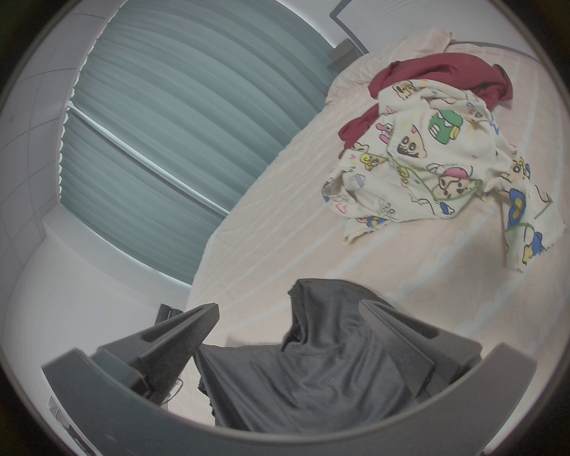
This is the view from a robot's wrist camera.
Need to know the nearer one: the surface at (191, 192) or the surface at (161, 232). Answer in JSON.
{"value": "surface at (191, 192)"}

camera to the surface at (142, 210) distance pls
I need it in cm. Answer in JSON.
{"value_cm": 135}

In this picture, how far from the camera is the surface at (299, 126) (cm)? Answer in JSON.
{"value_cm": 115}

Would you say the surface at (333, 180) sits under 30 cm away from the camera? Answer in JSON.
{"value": true}

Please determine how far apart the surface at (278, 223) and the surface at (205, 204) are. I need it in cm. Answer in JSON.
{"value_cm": 128}

